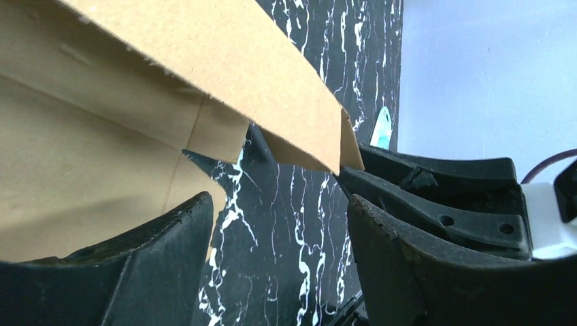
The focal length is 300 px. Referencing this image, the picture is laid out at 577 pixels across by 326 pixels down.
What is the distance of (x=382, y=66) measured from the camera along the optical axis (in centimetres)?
53.1

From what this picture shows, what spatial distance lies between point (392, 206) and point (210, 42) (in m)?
0.165

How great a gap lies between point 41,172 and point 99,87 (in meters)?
0.051

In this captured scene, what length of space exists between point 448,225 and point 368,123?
0.319 metres

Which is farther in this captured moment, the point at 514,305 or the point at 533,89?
the point at 533,89

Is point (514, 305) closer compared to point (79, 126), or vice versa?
point (514, 305)

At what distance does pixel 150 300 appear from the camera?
0.080 meters

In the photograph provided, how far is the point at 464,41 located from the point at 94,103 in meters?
0.670

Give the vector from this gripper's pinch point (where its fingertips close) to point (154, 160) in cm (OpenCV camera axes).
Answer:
(-7.9, -2.1, 3.5)

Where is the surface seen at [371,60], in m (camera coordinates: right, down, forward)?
(0.145, -0.173, 0.482)

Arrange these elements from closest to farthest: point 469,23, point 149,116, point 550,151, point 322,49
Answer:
point 149,116 → point 322,49 → point 550,151 → point 469,23

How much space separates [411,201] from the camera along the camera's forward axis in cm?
20.0

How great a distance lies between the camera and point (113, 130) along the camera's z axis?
6.43 inches

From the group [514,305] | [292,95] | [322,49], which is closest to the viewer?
[514,305]

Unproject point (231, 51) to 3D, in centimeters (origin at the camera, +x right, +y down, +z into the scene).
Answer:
(-1.8, -4.1, 10.4)

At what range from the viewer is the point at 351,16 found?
40.9 centimetres

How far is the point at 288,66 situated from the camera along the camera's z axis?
0.132m

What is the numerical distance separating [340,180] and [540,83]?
0.546 m

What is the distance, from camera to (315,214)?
1.183 ft

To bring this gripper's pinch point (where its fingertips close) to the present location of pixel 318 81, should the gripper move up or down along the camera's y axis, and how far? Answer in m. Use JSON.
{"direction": "up", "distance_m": 0.062}

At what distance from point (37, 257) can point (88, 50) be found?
106 mm

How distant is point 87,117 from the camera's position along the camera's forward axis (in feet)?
0.501

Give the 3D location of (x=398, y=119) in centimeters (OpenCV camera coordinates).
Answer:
(24.7, -10.0, 63.0)

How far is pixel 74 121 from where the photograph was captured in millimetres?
148

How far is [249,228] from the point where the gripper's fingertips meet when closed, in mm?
124

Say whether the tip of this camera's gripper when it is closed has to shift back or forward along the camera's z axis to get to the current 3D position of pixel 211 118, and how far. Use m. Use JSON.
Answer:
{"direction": "forward", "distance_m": 0.065}

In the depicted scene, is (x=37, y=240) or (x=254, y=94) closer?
(x=254, y=94)
